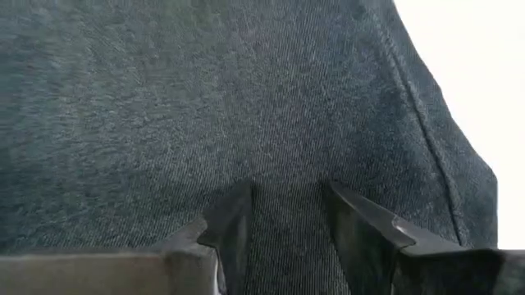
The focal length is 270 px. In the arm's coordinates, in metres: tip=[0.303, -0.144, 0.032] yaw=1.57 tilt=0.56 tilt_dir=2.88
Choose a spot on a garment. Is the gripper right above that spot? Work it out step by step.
Garment: pixel (283, 204)
Where the gripper would land: (286, 196)
Error right in the image ≈ -0.001 m
Error up in the image ≈ -0.004 m
Image right, in the arm's axes = (cos(yaw), sin(yaw)) = (cos(1.57), sin(1.57)) = (0.001, 1.000)
Image up, in the arm's axes = (-sin(yaw), cos(yaw)) = (-1.000, 0.001)
Move = error right × image right + error up × image up = -0.001 × (0.001, 1.000) + (-0.004) × (-1.000, 0.001) = (0.004, -0.001) m
Target = tip + move = (0.303, -0.144) + (0.004, -0.001) = (0.307, -0.145) m
Length of the move = √(0.004² + (-0.001)²) = 0.004 m
Lined up (within 0.02 m)? 0.004 < 0.02, so yes
